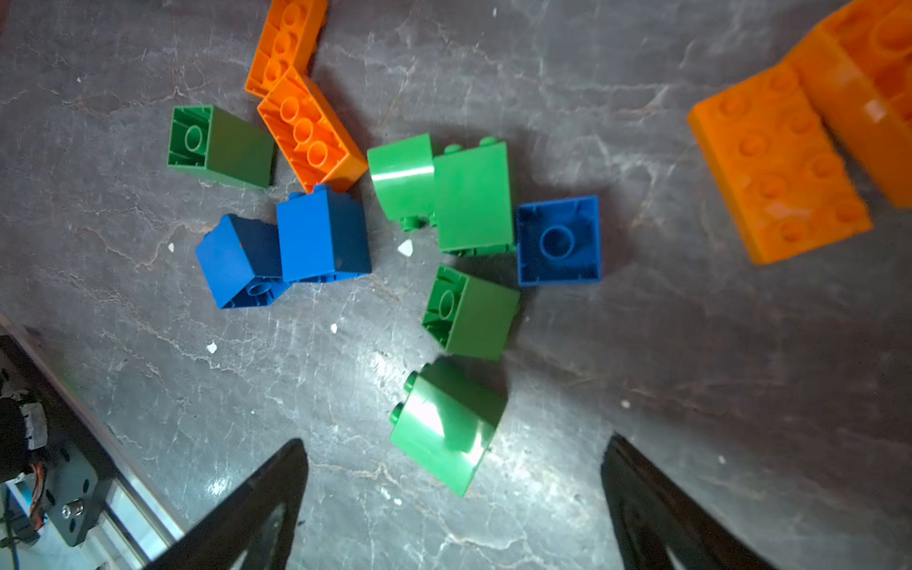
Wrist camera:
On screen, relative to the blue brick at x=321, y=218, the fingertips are lower.
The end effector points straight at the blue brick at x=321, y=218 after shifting 2.4 in to the left and 1.6 in up.
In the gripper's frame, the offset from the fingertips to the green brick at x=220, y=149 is 4.8 in to the left, 2.6 in up and 4.9 in forward.
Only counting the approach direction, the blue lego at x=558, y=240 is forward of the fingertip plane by 2.5 in.
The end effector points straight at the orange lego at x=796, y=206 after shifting 4.9 in to the right and 2.2 in up.
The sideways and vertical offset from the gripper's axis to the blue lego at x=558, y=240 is 1.8 in to the right and 1.6 in up.
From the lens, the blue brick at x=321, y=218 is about 6.1 in away.
